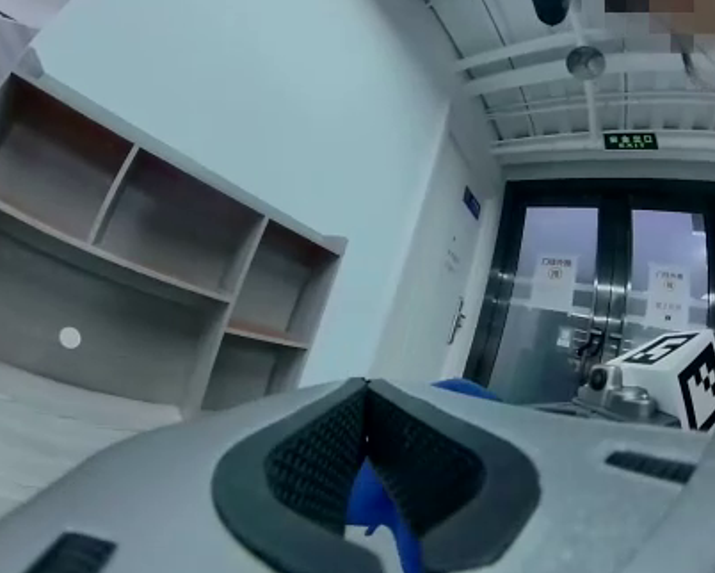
<question>what's the real distance point x=180, y=86 to point x=169, y=257
Round it. Say it as you would aloud.</question>
<answer>Forty-three centimetres</answer>
<question>Where along the depth axis is point x=479, y=315, counting from the camera? Round it. Say it as you would aloud.</question>
<answer>Two hundred eight centimetres</answer>
<question>Tell me which of point x=354, y=283 and point x=468, y=251 sits nearer to the lens.</question>
<answer>Point x=354, y=283</answer>
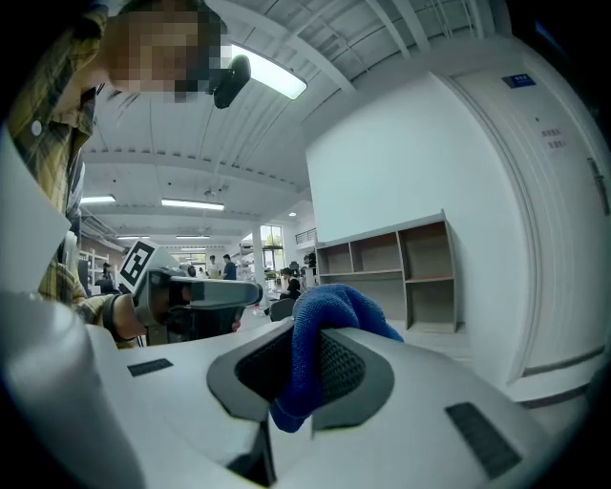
<question>what's the real distance point x=252, y=225 to point x=346, y=347
Round it. Say it as you would aloud.</question>
<answer>Four hundred sixty-eight centimetres</answer>
<question>Where along the depth axis is point x=252, y=225, counting from the camera? Round it. Say it as you would aloud.</question>
<answer>Four hundred thirty-seven centimetres</answer>
<question>Tell me which of point x=382, y=185 and point x=272, y=278 sits nearer to the lens.</question>
<answer>Point x=382, y=185</answer>
